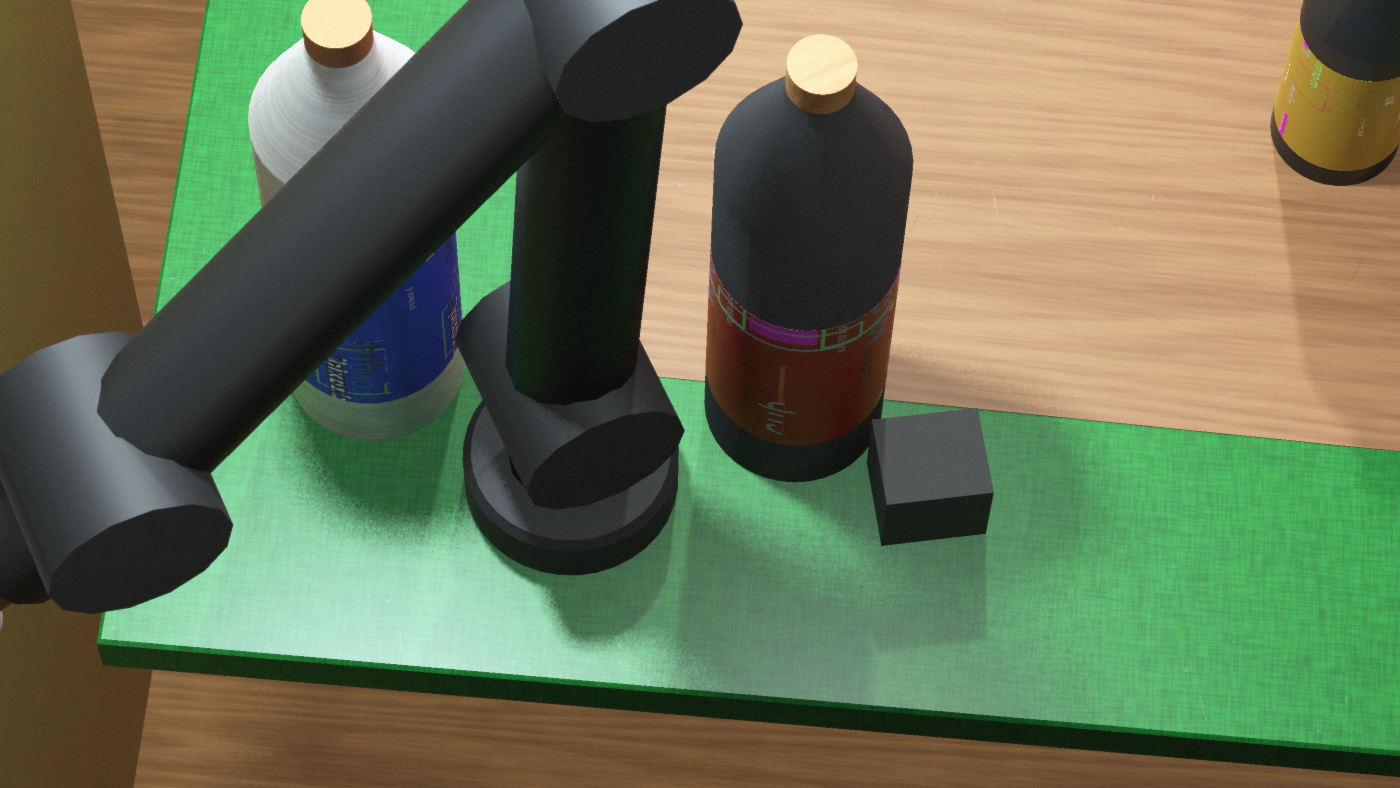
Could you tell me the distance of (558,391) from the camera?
1787 mm

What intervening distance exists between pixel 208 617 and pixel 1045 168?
1.587ft

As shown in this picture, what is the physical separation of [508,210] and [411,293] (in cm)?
18.8

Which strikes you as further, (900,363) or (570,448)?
(900,363)

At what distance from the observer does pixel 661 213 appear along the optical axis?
2.00m

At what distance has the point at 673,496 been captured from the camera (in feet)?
6.27

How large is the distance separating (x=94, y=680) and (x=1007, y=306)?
0.90 m

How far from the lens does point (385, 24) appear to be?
6.736 feet

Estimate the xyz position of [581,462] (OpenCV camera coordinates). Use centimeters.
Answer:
(-5.4, 3.1, 181.5)

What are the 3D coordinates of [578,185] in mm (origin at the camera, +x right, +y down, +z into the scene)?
(-50, -86, 1633)

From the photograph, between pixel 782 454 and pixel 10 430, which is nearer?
pixel 10 430

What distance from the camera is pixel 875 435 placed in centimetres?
189.6

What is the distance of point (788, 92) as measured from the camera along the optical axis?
1.69 m

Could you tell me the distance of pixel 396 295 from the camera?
5.967 ft

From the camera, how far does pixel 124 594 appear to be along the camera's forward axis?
1.62m

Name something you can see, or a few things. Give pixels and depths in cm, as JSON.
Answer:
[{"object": "block", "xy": [929, 476], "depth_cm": 188.7}]

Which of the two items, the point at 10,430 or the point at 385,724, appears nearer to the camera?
the point at 10,430

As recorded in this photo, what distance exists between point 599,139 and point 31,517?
0.901ft
